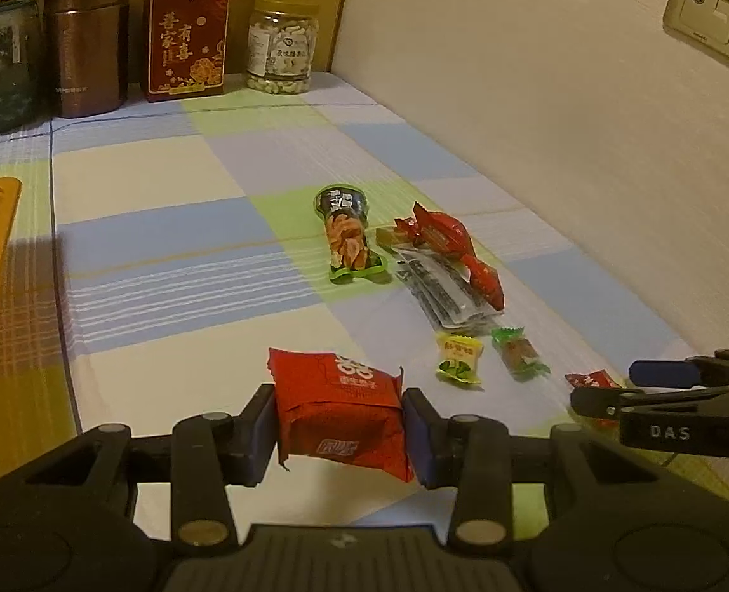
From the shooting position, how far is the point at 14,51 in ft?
1.23

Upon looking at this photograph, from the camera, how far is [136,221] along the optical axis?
0.35 metres

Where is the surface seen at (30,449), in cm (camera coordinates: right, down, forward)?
(-17.0, 8.1, 19.0)

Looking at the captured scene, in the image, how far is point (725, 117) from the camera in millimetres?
298

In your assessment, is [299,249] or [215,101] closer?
[299,249]

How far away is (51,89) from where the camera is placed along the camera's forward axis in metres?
0.45

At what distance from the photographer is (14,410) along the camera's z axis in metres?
0.20

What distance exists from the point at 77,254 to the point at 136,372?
0.413 ft

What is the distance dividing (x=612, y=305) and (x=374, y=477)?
29.0 cm

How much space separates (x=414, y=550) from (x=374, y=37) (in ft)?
2.38

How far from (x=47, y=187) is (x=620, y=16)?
0.56m

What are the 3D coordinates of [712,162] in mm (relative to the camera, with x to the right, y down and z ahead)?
(307, -113, 322)

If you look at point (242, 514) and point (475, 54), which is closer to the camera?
point (242, 514)

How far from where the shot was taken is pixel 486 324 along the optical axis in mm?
325

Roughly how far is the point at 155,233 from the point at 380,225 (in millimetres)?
190

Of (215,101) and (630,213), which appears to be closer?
(630,213)

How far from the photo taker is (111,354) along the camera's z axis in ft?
0.82

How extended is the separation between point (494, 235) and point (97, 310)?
346 millimetres

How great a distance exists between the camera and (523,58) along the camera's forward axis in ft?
1.50

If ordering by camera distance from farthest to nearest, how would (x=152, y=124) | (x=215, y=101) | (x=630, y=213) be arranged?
1. (x=215, y=101)
2. (x=152, y=124)
3. (x=630, y=213)

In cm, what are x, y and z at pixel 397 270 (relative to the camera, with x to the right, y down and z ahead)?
(2.5, -2.0, 36.6)

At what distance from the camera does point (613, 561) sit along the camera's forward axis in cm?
5.1

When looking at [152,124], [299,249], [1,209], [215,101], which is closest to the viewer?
[1,209]
